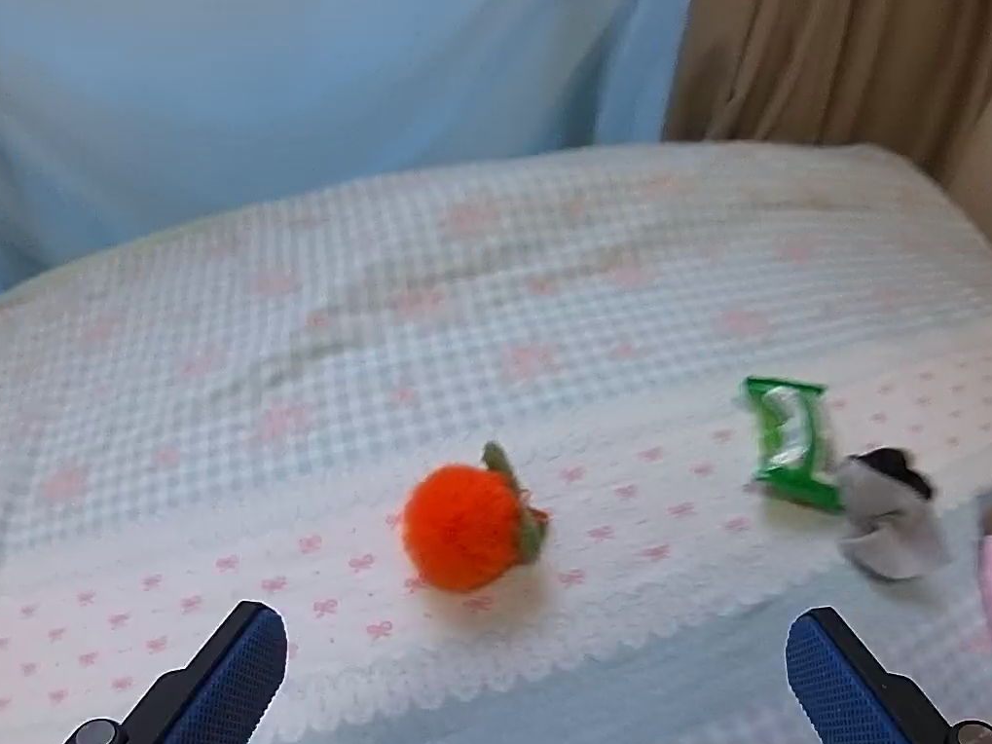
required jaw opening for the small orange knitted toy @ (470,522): 8cm.
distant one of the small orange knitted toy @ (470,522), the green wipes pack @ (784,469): The green wipes pack.
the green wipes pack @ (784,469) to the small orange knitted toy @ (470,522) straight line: 23cm.
